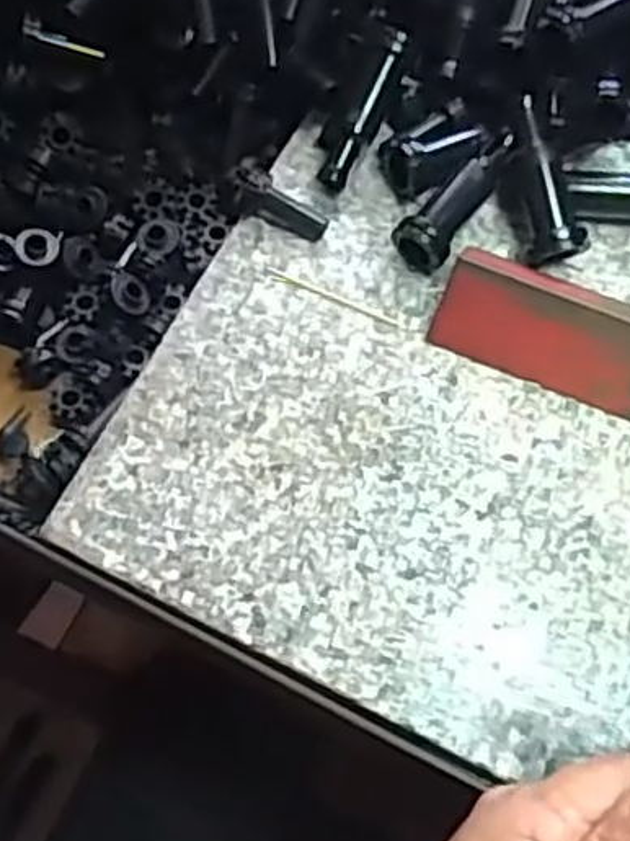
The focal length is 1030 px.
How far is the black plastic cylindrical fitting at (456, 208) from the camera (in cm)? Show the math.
Endpoints: (513, 143), (400, 257)
Actual span ≈ 6.7 cm
Span in pixels = √((513 - 400)² + (257 - 143)²) = 161 px
Distance = focal length · actual span / span in pixels = 1030 · 6.7 / 161 = 42.9 cm
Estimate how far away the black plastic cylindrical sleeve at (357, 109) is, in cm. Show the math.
Endpoints: (402, 30), (323, 188)
Actual span ≈ 7.5 cm
Span in pixels = √((402 - 323)² + (188 - 30)²) = 177 px
Distance = focal length · actual span / span in pixels = 1030 · 7.5 / 177 = 43.6 cm
